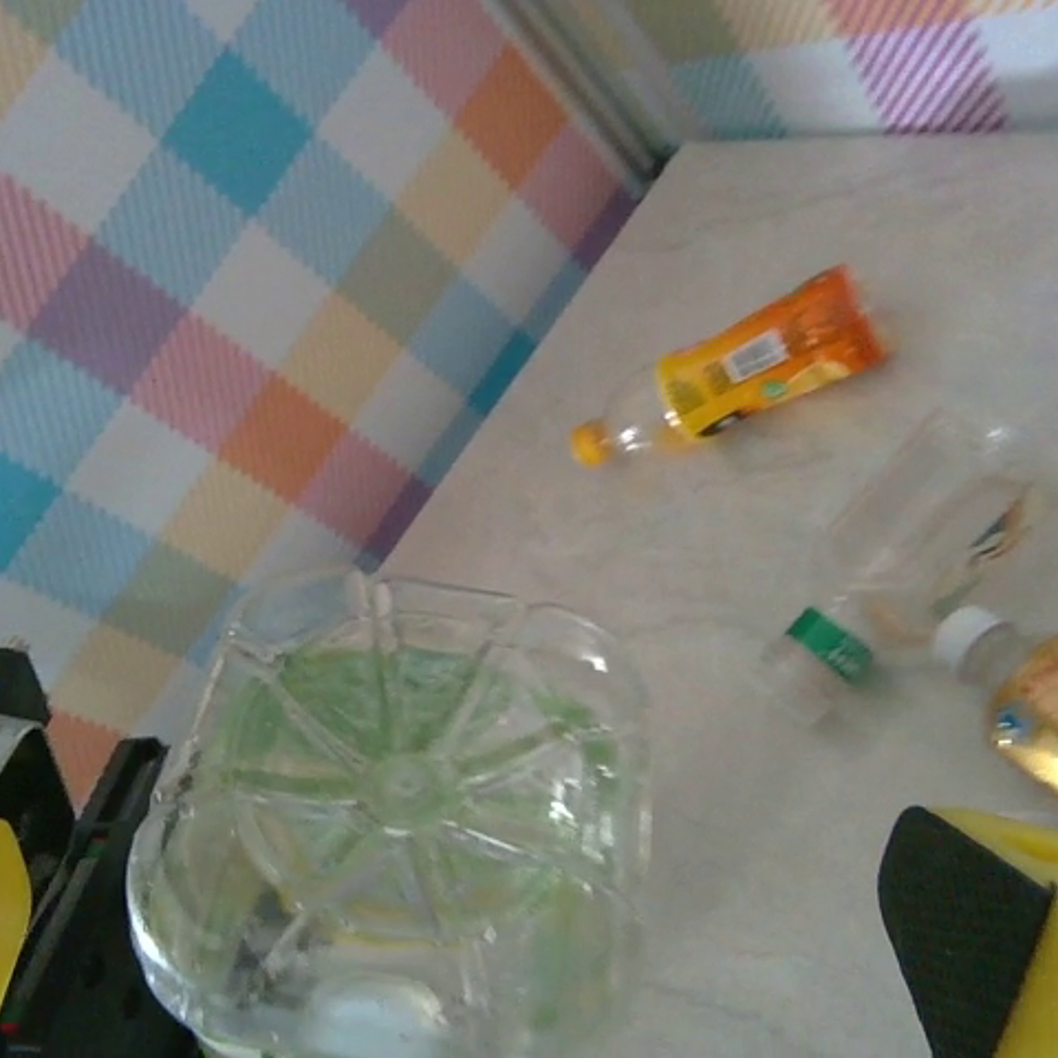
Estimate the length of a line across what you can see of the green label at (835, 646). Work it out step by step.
Physical span ≈ 3.9 cm
Opposite edges: (799, 618), (866, 671)
Apparent span = √((866 - 799)² + (671 - 618)²) = 85 px
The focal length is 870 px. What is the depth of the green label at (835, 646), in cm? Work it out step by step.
Distance from the camera = focal length × physical span / apparent span = 870 × 3.9 / 85 = 39.9 cm
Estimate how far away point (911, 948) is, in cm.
8.9
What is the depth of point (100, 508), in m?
0.703
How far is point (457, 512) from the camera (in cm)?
73.6
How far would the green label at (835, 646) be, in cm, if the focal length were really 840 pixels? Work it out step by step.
Distance from the camera = focal length × physical span / apparent span = 840 × 3.9 / 85 = 38.5 cm
